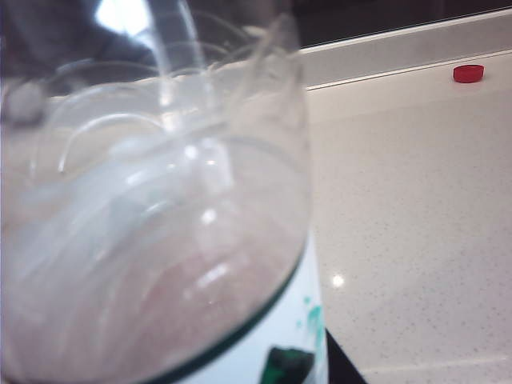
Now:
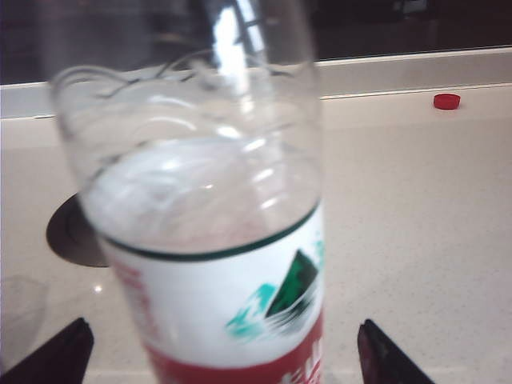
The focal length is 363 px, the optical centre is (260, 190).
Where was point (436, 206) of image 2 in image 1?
[470, 203]
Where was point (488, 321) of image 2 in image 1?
out of view
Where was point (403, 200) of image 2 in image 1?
[429, 198]
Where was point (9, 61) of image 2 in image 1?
out of view
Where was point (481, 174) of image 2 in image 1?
out of view
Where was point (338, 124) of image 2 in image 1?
[344, 113]
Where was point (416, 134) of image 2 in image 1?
[435, 115]
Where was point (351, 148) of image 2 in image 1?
[361, 139]
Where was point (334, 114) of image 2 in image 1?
[339, 102]
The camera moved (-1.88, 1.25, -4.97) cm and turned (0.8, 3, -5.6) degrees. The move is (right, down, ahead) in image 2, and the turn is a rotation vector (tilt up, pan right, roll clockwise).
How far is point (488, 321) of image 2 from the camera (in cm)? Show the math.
In image 1: out of view, so can't triangulate
Estimated depth ≈ 21.1 cm
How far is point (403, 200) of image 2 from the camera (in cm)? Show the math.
In image 1: (429, 198)
Lens distortion: small
Without the rotation = (429, 198) rotated by (-0.8, -3, 5.6) degrees = (405, 218)
Disparity in y = 218 - 200 = 18 px
Pixels from centre = 218 - 190 = 28 px
Depth = (focal length × move down - pixels from centre × move ahead) / disparity = (363 × 1.25 - 28 × (-4.97)) / 18 = (453.75 - (-139.16)) / 18 = 592.91 / 18 = 32.9 cm
